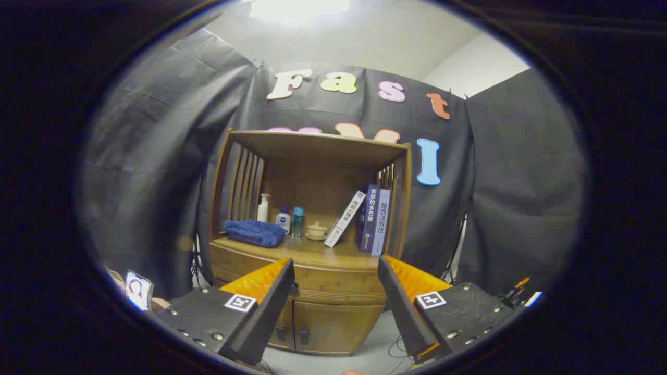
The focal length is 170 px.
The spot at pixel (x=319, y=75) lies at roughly 88.9 cm from the camera.
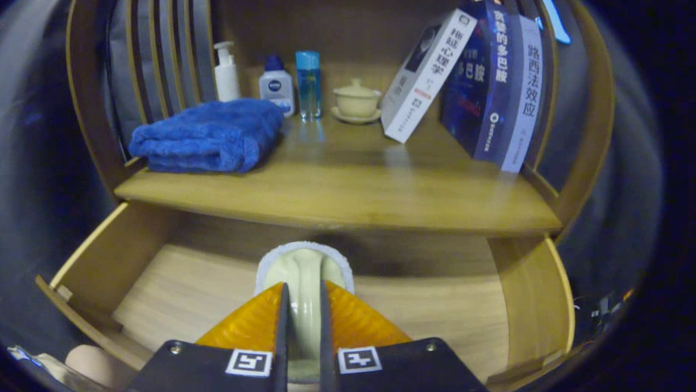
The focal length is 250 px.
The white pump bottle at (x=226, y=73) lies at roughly 35.3 cm from the camera.
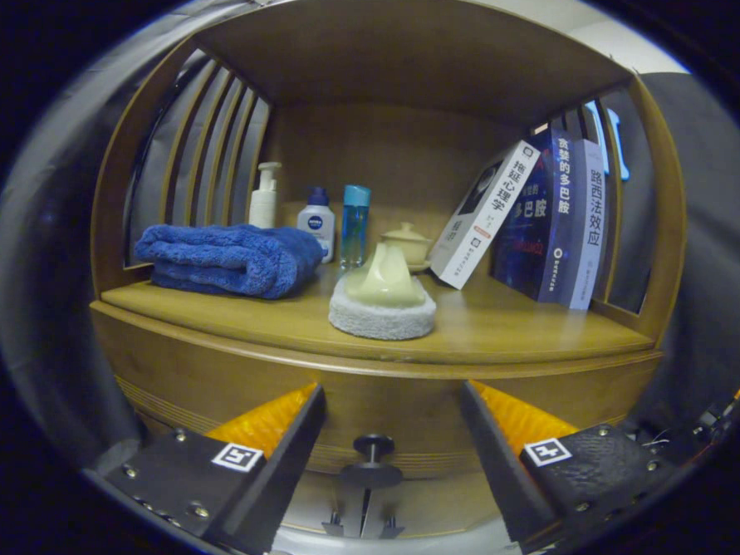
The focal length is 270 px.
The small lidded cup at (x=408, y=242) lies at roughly 37.3 cm from the camera.
